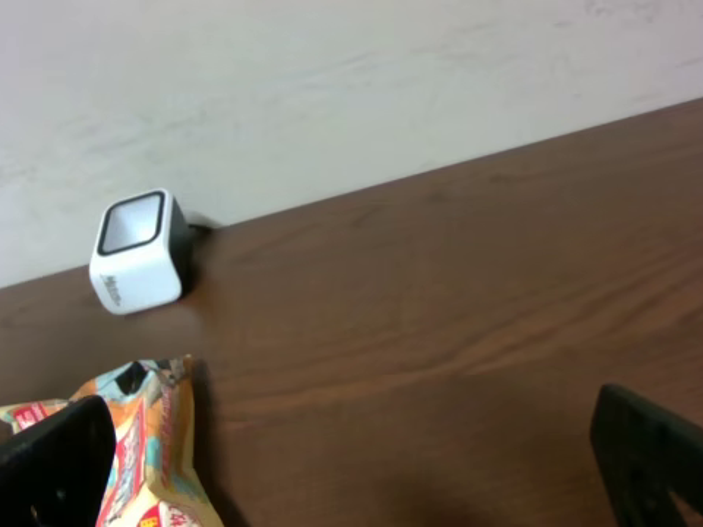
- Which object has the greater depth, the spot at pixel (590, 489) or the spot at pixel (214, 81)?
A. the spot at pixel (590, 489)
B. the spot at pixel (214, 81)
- B
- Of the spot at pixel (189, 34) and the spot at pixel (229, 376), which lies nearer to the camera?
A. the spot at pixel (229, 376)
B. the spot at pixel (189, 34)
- A
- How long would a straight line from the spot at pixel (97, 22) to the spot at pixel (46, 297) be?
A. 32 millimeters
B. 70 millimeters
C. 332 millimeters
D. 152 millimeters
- C
